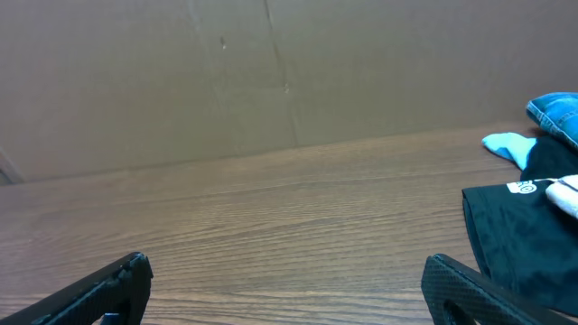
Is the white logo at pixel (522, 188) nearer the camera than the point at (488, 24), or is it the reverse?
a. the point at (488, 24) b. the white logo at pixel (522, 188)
b.
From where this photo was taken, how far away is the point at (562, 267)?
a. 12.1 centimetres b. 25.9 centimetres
b.
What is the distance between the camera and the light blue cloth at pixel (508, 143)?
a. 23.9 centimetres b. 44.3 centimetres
b.
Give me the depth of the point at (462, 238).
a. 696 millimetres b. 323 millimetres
b.
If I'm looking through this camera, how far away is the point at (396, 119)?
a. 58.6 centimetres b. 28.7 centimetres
a.
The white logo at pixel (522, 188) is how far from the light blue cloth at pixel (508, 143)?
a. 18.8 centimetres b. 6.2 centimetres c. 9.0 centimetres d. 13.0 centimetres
d.
